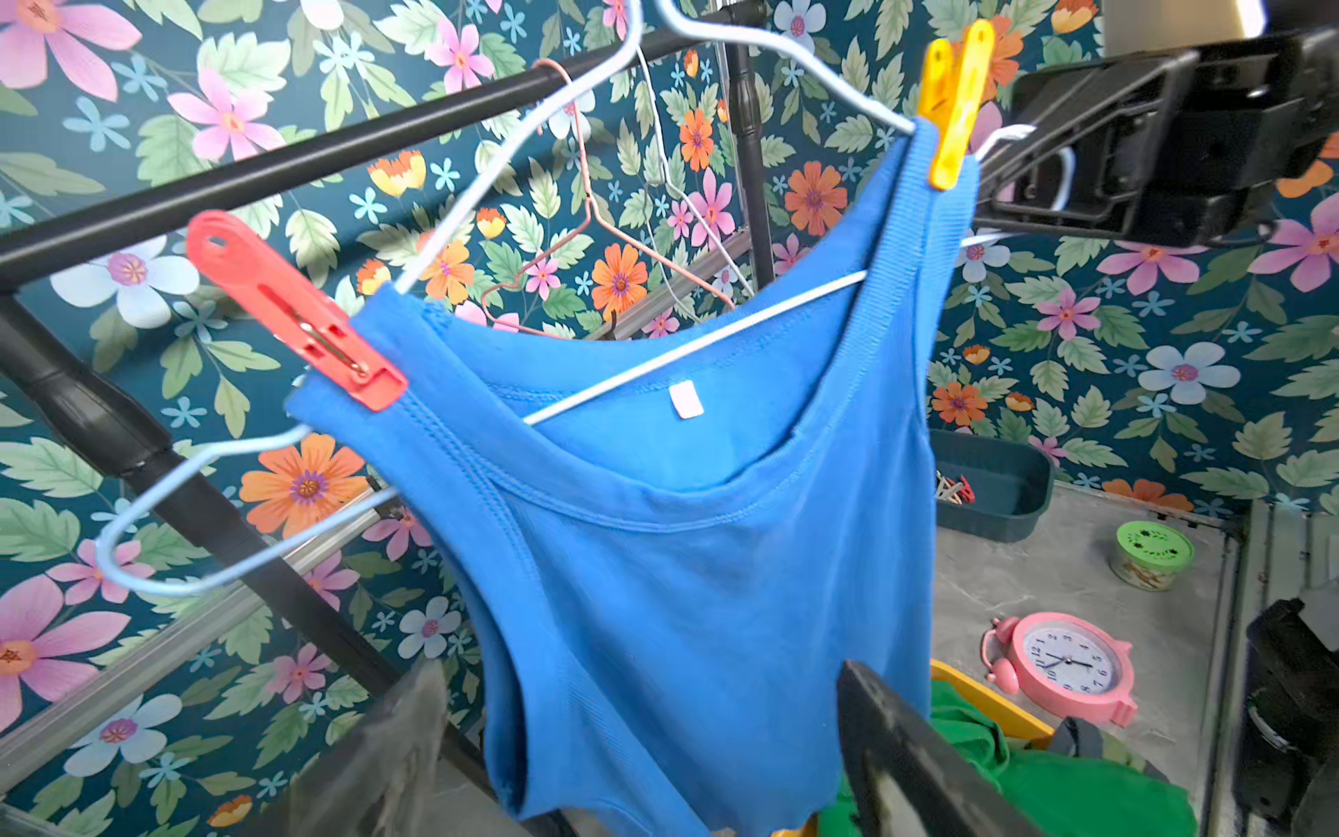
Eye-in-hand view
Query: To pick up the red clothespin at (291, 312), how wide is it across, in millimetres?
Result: 16
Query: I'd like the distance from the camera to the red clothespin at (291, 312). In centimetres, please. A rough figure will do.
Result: 13
